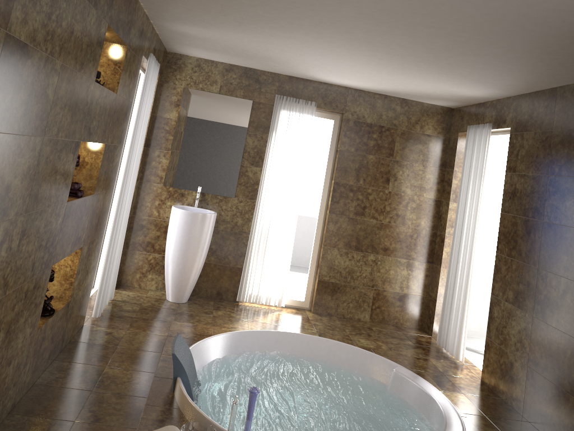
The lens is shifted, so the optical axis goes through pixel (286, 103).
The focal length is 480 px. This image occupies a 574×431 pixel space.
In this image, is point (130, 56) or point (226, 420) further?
point (130, 56)

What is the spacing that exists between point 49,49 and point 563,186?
11.6 ft

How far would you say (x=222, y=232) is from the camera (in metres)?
5.18

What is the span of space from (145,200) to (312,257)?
1921 millimetres

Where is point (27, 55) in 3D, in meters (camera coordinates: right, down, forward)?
(-1.03, -0.19, 1.92)

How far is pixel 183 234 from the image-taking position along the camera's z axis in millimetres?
4709

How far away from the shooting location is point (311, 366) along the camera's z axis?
3.58 m

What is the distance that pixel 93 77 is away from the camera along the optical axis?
112 inches

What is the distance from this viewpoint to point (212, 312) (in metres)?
4.64

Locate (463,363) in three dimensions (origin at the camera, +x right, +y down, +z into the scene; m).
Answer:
(1.63, 2.40, 4.49)

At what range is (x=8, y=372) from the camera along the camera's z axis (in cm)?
238

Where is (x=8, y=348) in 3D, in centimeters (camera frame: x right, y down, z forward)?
(-133, 117, 232)

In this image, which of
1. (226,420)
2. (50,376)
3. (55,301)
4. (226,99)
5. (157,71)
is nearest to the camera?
(226,420)

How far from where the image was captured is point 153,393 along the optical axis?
107 inches

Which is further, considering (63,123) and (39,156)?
(63,123)

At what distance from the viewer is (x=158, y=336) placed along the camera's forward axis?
3845 millimetres

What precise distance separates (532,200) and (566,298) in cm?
80

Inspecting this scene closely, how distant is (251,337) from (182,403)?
117 cm

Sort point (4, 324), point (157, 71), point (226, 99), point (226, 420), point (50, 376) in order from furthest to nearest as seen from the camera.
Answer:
point (226, 99), point (157, 71), point (50, 376), point (226, 420), point (4, 324)

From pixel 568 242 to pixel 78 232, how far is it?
11.1 feet

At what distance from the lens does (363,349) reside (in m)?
3.77

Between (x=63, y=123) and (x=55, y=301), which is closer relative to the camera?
(x=63, y=123)

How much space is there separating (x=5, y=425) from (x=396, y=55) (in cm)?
331
